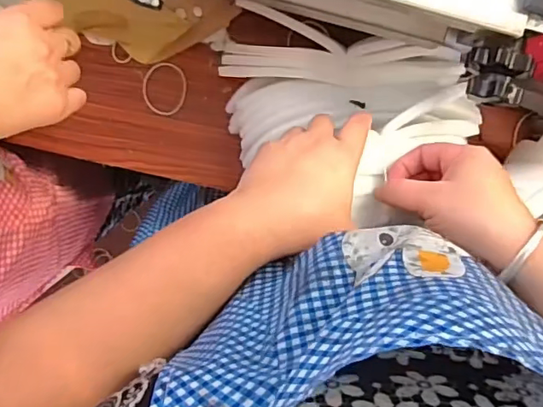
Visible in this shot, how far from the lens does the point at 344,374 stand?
22.5cm

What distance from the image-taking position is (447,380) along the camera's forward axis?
218 mm

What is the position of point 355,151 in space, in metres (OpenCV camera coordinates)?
(0.057, -0.035, 0.365)

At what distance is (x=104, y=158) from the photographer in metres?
0.53

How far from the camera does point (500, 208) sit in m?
0.33

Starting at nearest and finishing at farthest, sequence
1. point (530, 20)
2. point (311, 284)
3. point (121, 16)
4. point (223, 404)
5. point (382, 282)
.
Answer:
point (223, 404)
point (382, 282)
point (311, 284)
point (530, 20)
point (121, 16)

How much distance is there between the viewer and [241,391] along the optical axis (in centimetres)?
21.4

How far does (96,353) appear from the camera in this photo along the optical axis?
293 millimetres

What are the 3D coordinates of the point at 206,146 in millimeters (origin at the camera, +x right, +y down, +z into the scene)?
(-65, -57, 537)

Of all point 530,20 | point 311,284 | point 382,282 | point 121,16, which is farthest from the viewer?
point 121,16

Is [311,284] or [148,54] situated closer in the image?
[311,284]

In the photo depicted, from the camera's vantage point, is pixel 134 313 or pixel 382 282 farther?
pixel 134 313

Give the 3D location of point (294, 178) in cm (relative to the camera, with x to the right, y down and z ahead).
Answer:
(1.4, -1.6, 33.8)

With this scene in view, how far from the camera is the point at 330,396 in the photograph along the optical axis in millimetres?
211

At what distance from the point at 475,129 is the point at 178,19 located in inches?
11.61

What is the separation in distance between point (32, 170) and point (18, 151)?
0.077 feet

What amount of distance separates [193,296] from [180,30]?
0.31 m

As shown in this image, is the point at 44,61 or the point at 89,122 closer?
the point at 44,61

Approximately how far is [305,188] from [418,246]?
9.3 centimetres

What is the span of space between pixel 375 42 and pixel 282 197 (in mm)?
198

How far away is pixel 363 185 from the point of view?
1.329 ft

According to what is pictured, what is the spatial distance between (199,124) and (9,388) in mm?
314

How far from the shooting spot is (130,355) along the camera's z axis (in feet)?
0.99
